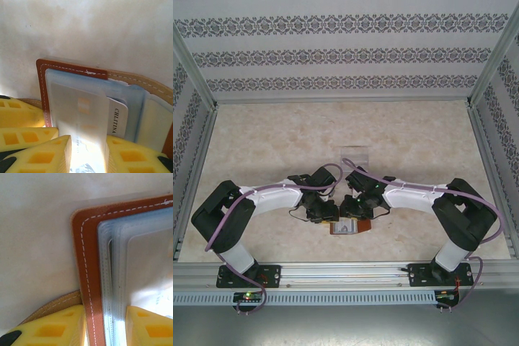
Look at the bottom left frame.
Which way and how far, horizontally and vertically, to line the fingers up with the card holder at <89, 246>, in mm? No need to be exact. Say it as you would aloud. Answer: left: seven millimetres, up: forty-three millimetres
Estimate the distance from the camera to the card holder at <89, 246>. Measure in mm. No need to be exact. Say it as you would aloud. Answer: seventy millimetres
